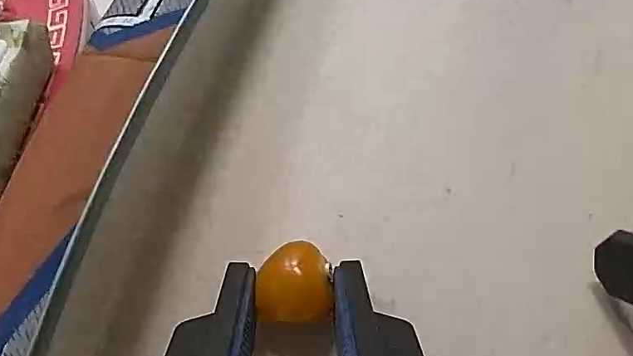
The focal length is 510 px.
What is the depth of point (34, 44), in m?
0.40
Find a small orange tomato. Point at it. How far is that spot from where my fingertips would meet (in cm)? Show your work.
Where the fingertips would meet: pixel (294, 279), depth ≈ 13.1 cm
Small orange tomato: pixel (291, 288), depth ≈ 11.4 cm
Ahead = object depth − fingertip depth = 11.4 − 13.1 = -1.7 cm
Right of the fingertips ≈ -0.1 cm
Down from the fingertips ≈ -0.2 cm
Straight-line distance = √(ahead² + right² + down²) = √((-1.7)² + (-0.1)² + (-0.2)²) = 1.7 cm
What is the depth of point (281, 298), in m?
0.12
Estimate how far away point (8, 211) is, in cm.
14.4
